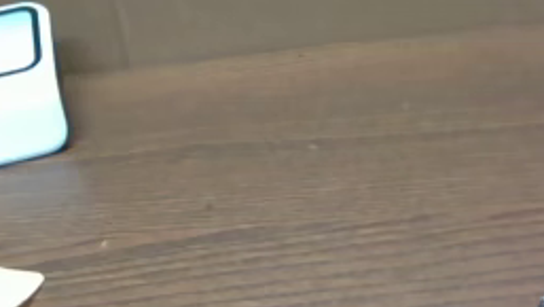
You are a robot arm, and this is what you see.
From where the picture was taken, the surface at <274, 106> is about 546 mm away.
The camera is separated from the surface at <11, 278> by 399 mm.
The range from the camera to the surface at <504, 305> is 350 mm.
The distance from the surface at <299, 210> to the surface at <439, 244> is 84 mm.
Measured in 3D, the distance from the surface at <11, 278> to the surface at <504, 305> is 268 mm.
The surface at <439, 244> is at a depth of 391 mm.
